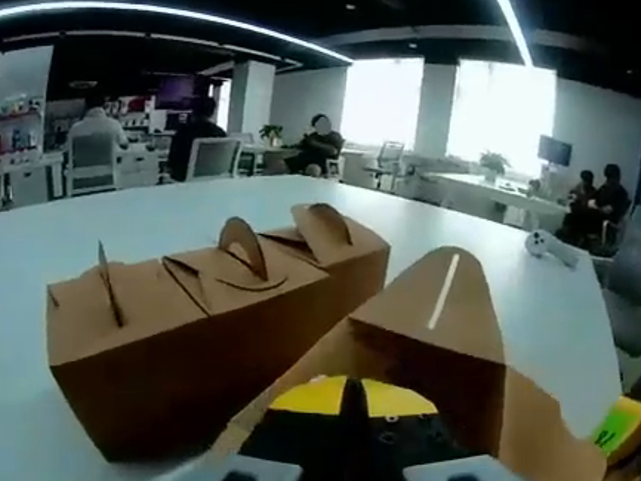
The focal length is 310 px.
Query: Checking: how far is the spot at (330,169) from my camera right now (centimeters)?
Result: 369.7 centimeters
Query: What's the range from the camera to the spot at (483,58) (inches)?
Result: 136.8 inches
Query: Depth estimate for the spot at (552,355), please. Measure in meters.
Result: 0.252 meters
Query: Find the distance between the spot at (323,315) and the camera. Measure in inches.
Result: 9.5 inches
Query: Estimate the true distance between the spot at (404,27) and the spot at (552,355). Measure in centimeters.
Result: 451.4 centimeters
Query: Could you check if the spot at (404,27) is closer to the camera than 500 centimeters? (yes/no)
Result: yes
